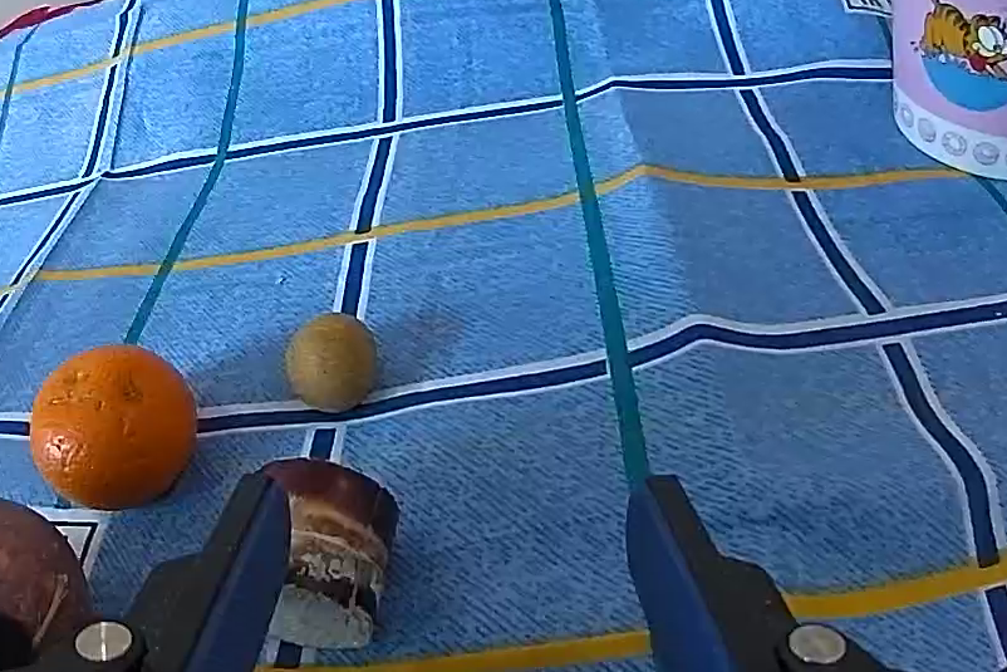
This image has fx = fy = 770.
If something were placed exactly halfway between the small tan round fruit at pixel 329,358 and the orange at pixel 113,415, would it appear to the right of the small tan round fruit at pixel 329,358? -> no
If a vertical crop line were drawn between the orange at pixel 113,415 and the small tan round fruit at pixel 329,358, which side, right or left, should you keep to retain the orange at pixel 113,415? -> left
